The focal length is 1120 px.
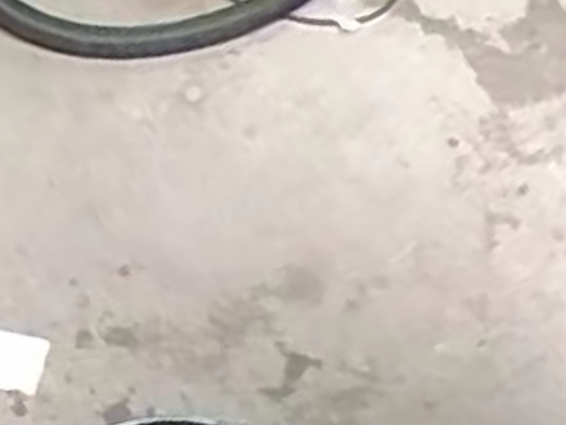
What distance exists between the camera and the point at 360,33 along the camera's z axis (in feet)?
4.888

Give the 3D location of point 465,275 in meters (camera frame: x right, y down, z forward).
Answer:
(0.210, 0.073, 1.306)

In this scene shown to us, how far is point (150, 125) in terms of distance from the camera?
137.7 cm

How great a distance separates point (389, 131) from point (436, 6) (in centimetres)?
21.9

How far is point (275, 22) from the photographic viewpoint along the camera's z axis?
4.825ft

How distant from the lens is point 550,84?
1468 millimetres

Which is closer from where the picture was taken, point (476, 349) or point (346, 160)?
point (476, 349)

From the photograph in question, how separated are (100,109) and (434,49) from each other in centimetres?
45.0

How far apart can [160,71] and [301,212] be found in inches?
10.25

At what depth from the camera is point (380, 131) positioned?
4.633ft

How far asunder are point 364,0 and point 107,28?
0.355 m

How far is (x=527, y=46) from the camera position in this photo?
149.6 cm

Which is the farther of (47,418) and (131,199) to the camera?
(131,199)

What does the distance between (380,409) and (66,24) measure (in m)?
0.617

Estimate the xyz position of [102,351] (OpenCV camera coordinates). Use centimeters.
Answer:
(-19.9, 15.2, 123.7)

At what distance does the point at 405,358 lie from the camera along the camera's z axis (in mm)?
1250

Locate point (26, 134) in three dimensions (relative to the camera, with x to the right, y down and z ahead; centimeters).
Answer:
(-31.0, -9.4, 134.9)

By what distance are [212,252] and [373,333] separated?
0.207 m

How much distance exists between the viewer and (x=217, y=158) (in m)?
1.372

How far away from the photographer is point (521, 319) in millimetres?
1285

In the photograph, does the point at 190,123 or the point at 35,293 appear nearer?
the point at 35,293
